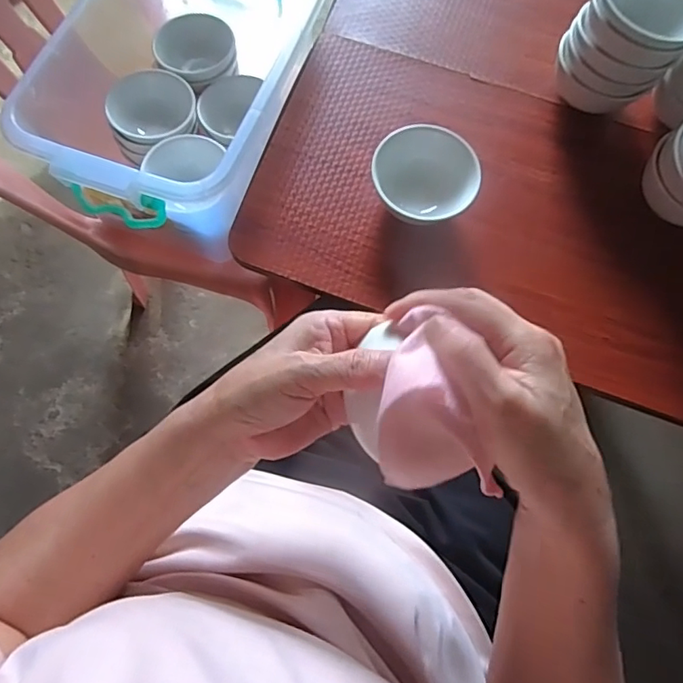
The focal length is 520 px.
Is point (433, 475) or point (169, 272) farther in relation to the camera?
point (169, 272)

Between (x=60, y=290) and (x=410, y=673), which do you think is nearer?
(x=410, y=673)

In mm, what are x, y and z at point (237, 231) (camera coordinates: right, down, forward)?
(-102, -109, 501)

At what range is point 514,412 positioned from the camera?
0.812 feet

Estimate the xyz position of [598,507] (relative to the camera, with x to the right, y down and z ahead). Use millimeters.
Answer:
(123, 79, 266)

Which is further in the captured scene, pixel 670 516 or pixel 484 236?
pixel 670 516

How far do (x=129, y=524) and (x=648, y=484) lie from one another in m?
1.008

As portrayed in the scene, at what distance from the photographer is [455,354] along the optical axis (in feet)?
0.850

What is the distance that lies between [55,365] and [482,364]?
3.086ft

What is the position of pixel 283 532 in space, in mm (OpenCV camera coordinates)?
(-43, 136, 384)

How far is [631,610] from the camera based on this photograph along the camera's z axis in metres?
1.000

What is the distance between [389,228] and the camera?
517mm

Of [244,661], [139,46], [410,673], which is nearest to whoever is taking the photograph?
[244,661]

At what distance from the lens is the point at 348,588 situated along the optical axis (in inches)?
14.13

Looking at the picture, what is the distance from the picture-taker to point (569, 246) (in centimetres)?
52.7

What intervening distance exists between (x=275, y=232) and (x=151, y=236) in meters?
0.217

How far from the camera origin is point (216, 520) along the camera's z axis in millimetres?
374

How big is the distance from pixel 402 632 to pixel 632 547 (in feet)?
2.790

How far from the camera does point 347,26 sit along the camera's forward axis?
0.561 metres

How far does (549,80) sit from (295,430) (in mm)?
479

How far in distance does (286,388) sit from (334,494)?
217mm

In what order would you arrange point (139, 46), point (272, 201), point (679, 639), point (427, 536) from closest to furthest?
point (427, 536)
point (272, 201)
point (139, 46)
point (679, 639)

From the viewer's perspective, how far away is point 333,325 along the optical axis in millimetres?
305
